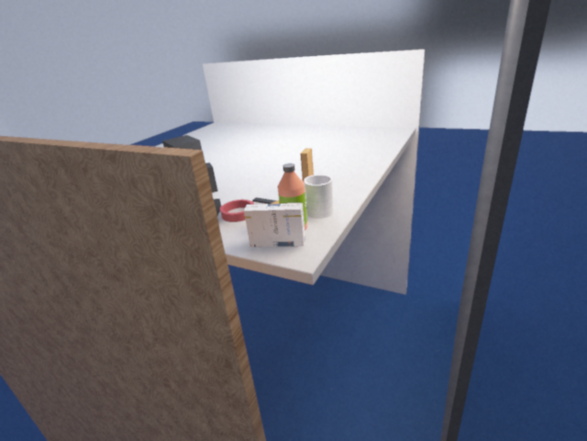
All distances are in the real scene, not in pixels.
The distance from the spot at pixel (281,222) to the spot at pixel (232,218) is 20 centimetres.
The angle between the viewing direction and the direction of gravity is 62°.
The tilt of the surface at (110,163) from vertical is 0°.
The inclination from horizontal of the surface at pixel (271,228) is 90°.
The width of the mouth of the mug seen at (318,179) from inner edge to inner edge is 7 centimetres.
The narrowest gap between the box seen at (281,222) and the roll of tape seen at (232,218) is 11 centimetres.
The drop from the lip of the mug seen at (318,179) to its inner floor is 9 centimetres.
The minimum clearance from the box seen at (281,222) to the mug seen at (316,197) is 11 centimetres.
